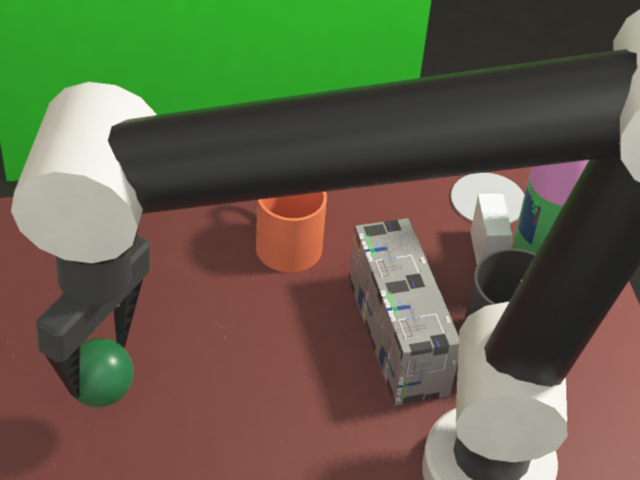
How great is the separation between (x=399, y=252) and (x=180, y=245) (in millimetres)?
268

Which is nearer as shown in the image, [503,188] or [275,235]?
[275,235]

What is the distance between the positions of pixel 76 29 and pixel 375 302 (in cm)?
137.0

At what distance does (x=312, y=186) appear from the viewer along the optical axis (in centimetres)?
97.5

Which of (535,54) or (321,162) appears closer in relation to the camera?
(321,162)

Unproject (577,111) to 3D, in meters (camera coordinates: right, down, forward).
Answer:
(0.182, -0.091, 0.906)

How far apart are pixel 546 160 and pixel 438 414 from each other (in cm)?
46.6

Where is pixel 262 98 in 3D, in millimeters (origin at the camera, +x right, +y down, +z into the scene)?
(-122, -300, 2721)

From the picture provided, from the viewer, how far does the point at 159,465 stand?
126.9 centimetres

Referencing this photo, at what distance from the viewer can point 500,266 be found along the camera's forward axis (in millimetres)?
1370

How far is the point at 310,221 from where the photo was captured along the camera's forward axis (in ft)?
4.621

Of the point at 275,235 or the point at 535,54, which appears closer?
the point at 275,235

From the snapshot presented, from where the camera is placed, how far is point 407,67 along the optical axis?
2722 millimetres

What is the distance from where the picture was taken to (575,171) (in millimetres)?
1314

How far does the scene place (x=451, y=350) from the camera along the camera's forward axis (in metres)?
1.292

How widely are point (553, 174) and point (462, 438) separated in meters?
0.317

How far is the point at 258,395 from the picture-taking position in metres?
1.336
